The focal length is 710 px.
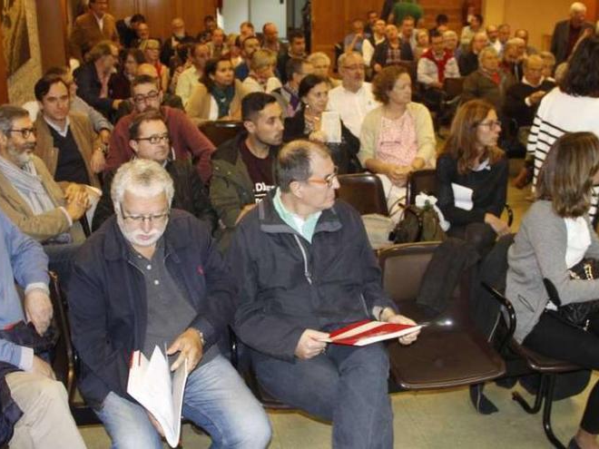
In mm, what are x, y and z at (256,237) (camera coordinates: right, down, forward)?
(-168, 50, 2747)

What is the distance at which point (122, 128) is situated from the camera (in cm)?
445

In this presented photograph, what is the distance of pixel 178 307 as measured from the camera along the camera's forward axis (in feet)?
8.78

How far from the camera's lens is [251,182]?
388cm

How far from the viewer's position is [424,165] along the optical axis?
482 cm

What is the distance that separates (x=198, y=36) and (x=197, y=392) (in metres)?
10.2

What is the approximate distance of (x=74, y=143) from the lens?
4.52 meters

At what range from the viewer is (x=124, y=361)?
252cm

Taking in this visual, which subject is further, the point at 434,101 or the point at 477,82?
the point at 434,101

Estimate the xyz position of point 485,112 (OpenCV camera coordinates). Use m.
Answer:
(1.03, -0.62, 3.93)

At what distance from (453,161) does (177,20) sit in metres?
8.77

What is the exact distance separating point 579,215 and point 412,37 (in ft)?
30.9

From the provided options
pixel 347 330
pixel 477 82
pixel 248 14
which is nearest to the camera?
pixel 347 330

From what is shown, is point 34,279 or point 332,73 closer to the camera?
point 34,279

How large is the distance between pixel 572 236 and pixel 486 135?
1.09 metres

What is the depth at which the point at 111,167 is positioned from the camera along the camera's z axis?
434cm

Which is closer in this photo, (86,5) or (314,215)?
(314,215)

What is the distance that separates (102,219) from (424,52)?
308 inches

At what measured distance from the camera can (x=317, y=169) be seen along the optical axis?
275cm

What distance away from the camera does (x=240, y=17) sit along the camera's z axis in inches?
714

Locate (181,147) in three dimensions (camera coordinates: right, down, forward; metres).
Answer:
(-0.78, -0.51, 4.68)

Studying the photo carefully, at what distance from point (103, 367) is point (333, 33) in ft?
43.8

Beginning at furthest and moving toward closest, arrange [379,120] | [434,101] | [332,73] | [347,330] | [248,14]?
1. [248,14]
2. [332,73]
3. [434,101]
4. [379,120]
5. [347,330]
